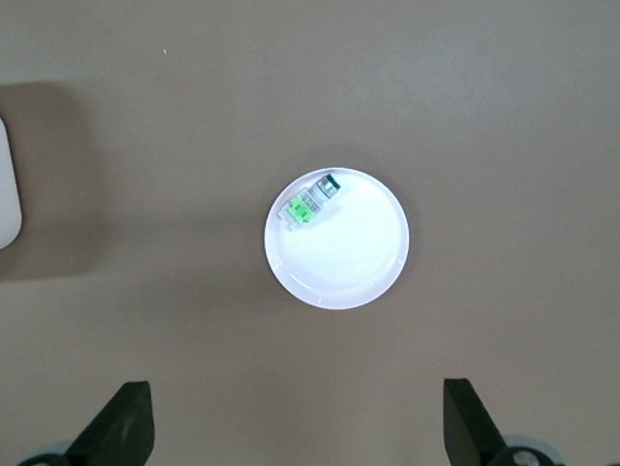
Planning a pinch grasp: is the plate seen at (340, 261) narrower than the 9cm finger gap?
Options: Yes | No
No
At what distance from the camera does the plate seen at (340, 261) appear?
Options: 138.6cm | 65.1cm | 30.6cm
65.1cm
